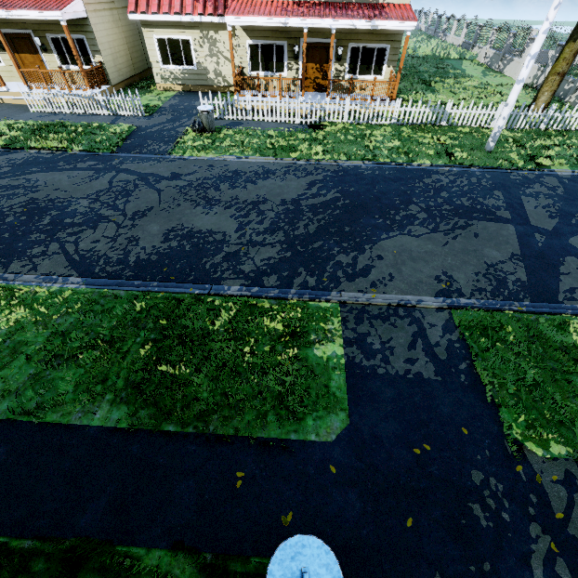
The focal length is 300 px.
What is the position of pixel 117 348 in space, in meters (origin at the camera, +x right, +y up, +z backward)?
(-2.97, -1.04, -5.18)

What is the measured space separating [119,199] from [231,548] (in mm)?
9105

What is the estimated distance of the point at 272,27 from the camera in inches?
557

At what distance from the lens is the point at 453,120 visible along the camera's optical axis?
550 inches

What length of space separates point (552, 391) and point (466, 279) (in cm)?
276

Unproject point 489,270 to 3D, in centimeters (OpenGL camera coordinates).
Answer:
(469, 42, -692)

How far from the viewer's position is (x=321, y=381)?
485 centimetres

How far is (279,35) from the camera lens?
14361mm

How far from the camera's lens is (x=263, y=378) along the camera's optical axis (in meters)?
4.86

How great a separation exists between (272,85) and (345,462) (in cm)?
1602

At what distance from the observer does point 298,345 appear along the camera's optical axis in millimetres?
5298

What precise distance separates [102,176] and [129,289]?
6004 millimetres

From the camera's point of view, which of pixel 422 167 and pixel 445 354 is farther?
pixel 422 167

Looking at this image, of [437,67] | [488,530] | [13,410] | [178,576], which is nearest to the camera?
[178,576]

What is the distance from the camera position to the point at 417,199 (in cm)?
922

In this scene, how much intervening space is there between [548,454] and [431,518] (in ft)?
6.52

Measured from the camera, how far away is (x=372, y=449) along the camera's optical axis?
4.10m

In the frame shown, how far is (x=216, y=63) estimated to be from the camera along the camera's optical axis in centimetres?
1607

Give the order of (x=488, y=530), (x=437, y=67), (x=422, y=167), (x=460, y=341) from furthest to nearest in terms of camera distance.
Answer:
(x=437, y=67)
(x=422, y=167)
(x=460, y=341)
(x=488, y=530)

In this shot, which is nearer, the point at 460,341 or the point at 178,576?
the point at 178,576

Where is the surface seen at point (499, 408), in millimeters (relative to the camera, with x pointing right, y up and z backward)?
(3241, -1840, -4553)

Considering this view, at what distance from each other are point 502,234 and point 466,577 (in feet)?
25.0

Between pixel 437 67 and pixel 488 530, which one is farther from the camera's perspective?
pixel 437 67
